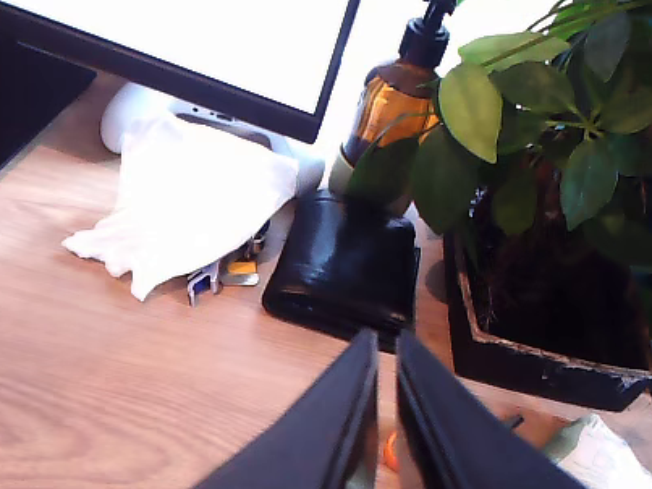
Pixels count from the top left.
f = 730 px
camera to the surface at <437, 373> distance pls 112 mm
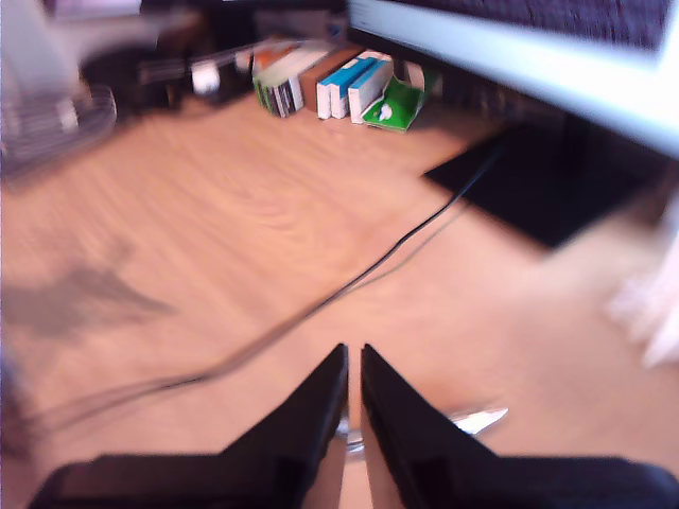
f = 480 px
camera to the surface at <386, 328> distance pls 414 mm
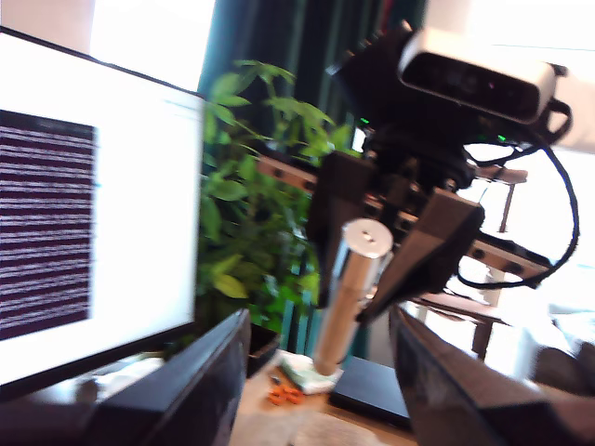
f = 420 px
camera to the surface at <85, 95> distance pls 407 mm
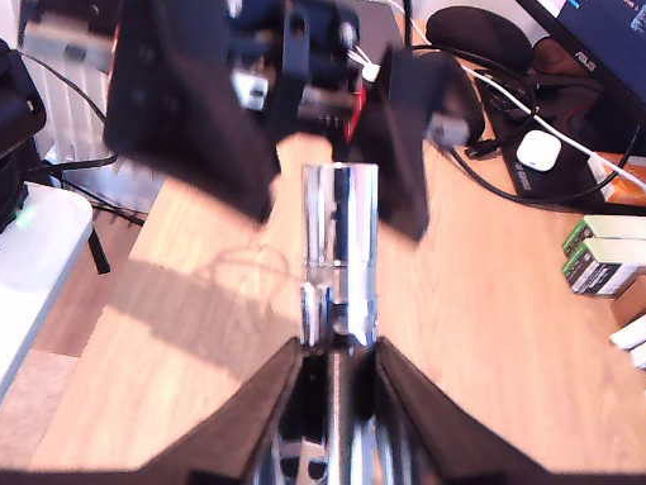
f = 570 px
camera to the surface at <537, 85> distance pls 814 mm
